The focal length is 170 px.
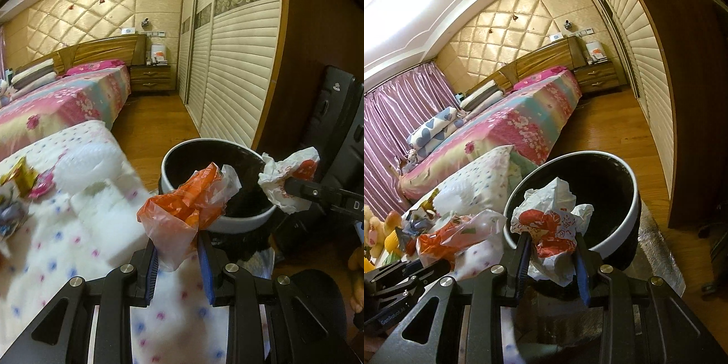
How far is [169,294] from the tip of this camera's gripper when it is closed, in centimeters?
5.5

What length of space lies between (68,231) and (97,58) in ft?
8.77

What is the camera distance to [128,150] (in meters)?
1.25

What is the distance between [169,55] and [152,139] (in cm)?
170.8

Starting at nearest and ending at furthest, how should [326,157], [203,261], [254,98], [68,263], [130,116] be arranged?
1. [203,261]
2. [68,263]
3. [326,157]
4. [254,98]
5. [130,116]

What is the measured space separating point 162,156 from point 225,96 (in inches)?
22.70

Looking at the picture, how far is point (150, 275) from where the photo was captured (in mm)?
75

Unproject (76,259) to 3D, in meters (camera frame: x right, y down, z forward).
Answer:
(-0.105, 0.076, 0.142)

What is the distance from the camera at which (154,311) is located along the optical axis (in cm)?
12.3

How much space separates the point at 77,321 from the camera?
4.2 cm

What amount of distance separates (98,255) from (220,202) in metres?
0.13

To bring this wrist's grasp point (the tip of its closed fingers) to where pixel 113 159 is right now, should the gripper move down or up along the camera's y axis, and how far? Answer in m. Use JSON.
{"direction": "up", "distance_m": 0.068}

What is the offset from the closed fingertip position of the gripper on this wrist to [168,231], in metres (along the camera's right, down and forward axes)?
(-0.005, -0.015, -0.030)

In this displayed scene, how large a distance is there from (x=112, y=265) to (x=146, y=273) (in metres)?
0.07

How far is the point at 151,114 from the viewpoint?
1766 mm

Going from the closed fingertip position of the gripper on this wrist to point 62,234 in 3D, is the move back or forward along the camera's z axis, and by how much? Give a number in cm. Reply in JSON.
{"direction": "forward", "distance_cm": 3.1}

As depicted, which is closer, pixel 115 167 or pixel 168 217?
pixel 168 217

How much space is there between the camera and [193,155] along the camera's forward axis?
33.2cm

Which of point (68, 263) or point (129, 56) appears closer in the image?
point (68, 263)

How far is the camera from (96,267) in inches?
5.48

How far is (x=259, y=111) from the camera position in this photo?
1.914 feet

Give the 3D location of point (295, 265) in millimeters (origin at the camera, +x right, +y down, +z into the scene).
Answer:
(491, 346, 584)

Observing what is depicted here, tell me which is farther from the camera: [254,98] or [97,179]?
[254,98]

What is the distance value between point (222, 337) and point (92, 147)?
234mm

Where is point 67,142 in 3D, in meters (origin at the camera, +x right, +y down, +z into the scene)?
(-0.231, -0.083, 0.299)

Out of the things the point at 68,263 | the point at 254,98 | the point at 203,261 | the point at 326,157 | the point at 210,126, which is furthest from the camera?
the point at 210,126

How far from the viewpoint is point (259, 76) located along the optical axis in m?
0.55
